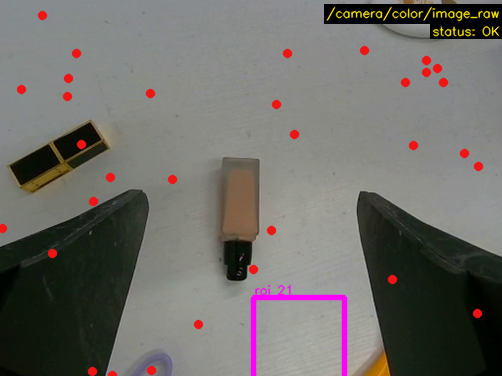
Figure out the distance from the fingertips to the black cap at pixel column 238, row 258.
17.5 centimetres
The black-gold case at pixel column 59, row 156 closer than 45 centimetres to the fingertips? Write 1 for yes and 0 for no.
1
